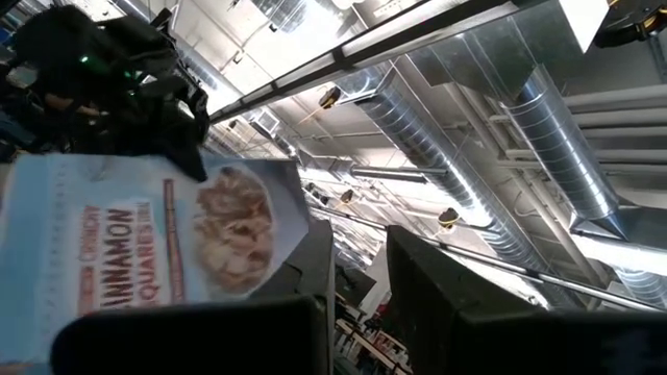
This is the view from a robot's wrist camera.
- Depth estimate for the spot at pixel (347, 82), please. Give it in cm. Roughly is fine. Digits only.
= 325
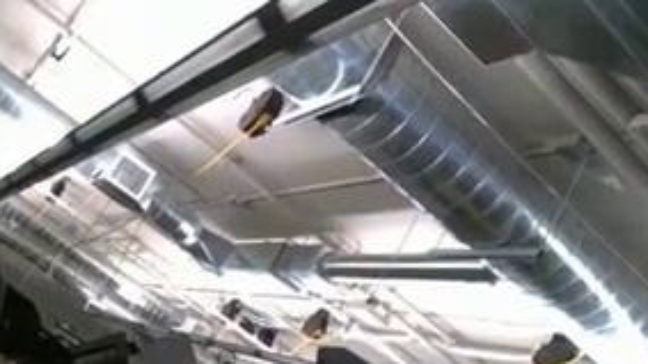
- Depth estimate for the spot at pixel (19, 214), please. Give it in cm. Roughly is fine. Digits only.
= 523
